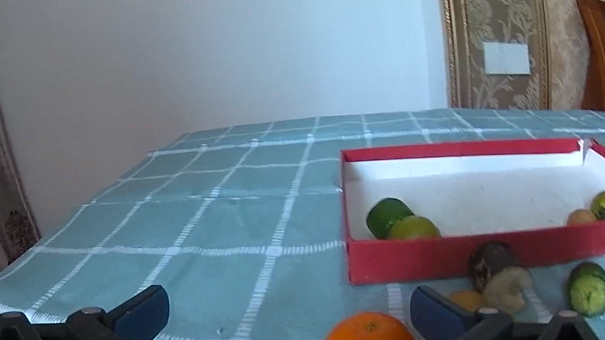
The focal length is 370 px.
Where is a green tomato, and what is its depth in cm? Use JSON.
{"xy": [413, 226], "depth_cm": 22.7}
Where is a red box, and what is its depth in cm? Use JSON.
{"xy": [476, 166], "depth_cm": 36.7}
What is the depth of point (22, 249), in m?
0.883
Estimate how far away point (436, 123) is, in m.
0.594
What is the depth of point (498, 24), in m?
0.811
